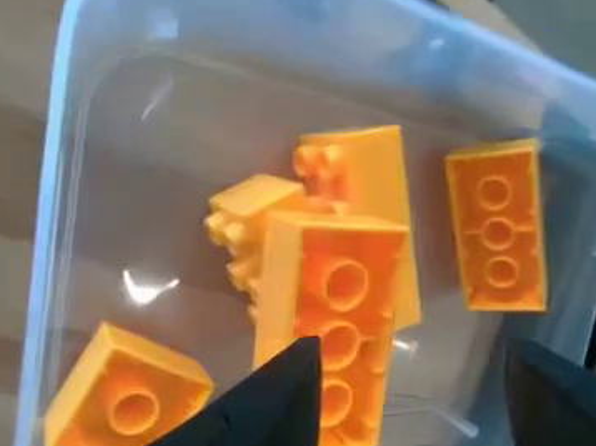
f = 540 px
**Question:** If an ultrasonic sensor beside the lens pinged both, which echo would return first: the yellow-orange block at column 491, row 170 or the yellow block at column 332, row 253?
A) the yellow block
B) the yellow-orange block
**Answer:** A

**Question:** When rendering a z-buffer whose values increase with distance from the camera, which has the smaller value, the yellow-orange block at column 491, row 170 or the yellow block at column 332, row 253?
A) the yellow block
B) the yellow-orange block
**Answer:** A

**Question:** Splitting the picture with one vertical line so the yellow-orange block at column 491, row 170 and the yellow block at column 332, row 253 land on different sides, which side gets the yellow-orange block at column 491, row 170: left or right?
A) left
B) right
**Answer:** B

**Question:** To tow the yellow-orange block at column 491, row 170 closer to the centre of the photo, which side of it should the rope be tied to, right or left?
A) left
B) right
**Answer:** A

